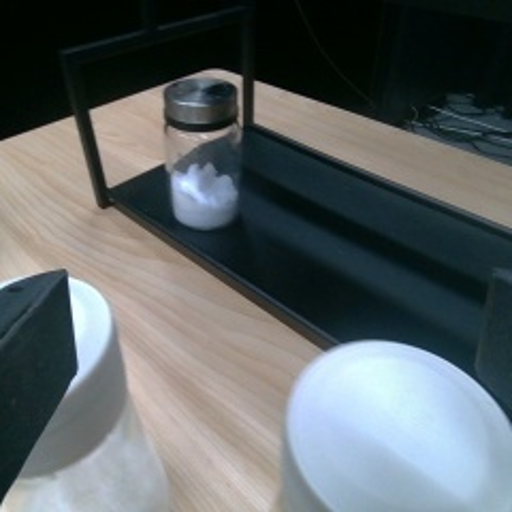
<question>To get the white lid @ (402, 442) out of the picture by the shortest sideways route, do I slide it left or right?</question>
<answer>right</answer>
<question>With only leftward moves allowed in the camera's view, which of the white lid or the jar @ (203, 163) should be moved to close the gap between them?</question>
<answer>the white lid</answer>
<question>In top-left-origin pixel coordinates, would checking whether the y of the jar is below the y of the white lid numerically return true?</question>
<answer>yes</answer>
